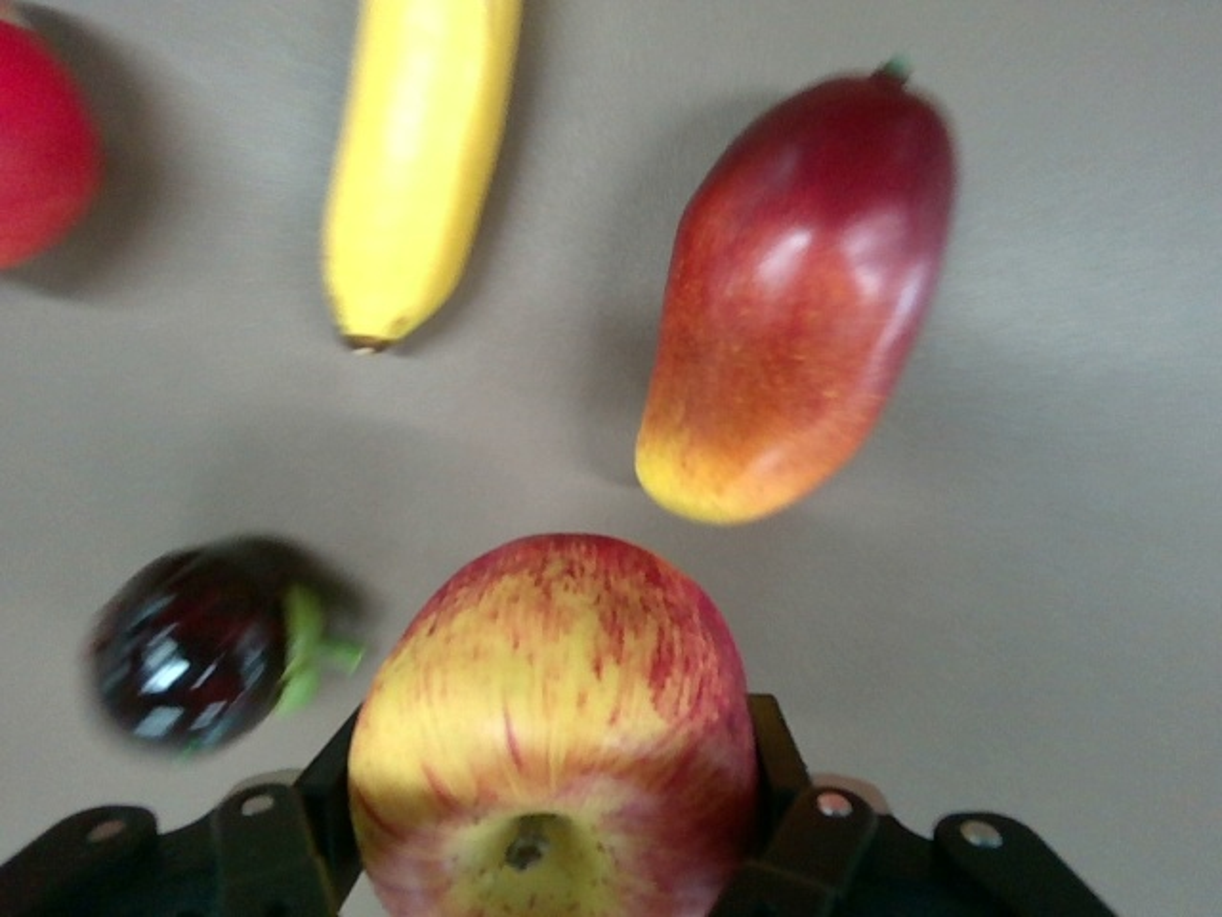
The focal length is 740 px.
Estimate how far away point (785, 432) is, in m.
0.18
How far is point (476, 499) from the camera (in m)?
0.24
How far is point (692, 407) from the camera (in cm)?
19.1
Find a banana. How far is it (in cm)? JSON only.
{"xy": [430, 77], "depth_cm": 17.8}
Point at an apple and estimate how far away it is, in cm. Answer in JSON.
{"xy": [554, 753], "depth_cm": 10.5}
